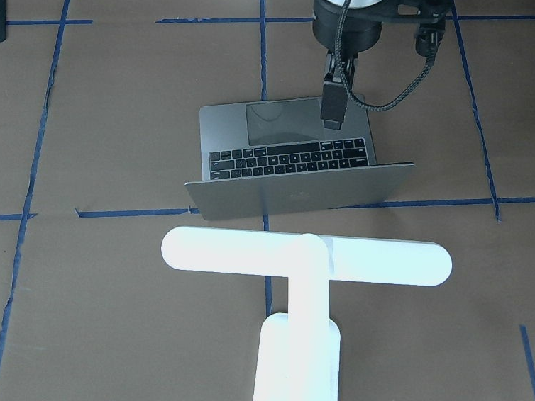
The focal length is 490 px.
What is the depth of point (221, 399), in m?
0.717
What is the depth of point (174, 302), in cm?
76.8
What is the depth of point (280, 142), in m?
0.880
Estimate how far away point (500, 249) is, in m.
0.822
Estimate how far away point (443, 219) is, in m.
0.843
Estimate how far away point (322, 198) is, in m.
0.843
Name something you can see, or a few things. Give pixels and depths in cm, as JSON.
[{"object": "white desk lamp", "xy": [298, 356], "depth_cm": 42.2}]
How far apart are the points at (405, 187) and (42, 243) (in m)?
0.613
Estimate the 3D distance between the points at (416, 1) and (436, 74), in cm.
50.2
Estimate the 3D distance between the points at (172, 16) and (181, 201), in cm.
39.3
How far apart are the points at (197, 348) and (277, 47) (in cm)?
56.5
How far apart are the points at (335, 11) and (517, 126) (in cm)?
58.6
